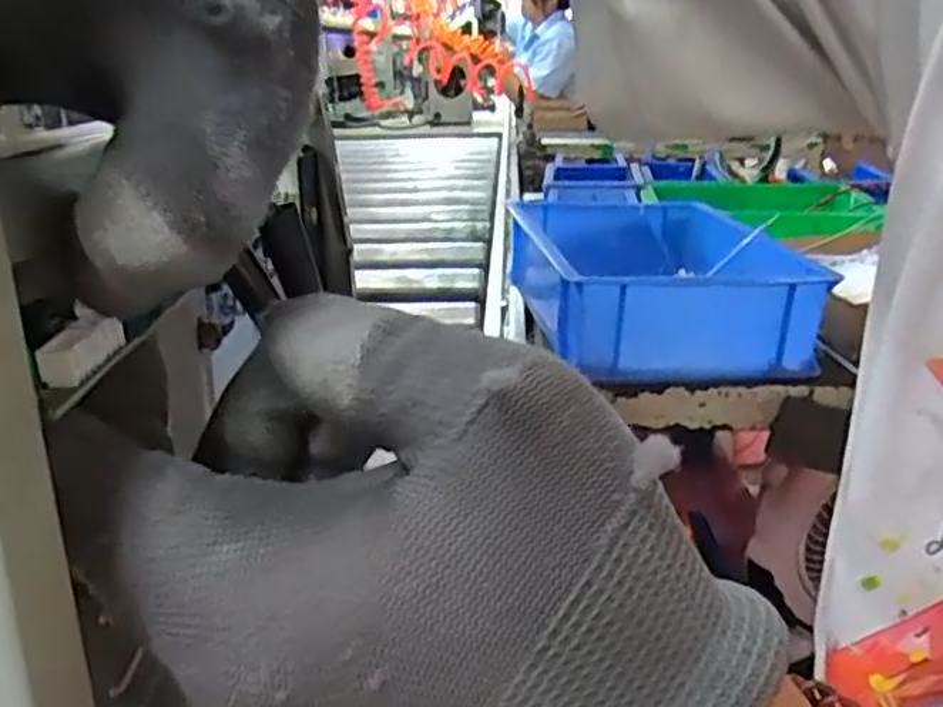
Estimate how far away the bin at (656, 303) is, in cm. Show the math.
Edge pixels: (510, 276), (839, 280)
Actual span ≈ 29.1 cm
Span in pixels = √((839 − 510)² + (280 − 276)²) = 329 px
Focal length ≈ 830 px
Distance = focal length × actual span / span in pixels = 830 × 29.1 / 329 = 73.4 cm
